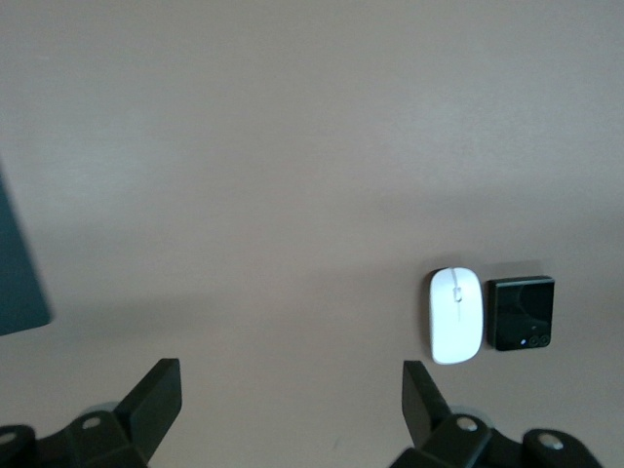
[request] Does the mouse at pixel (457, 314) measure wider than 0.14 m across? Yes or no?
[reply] no
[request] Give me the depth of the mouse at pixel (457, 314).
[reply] 0.411 m
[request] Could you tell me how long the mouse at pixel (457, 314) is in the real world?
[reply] 0.110 m
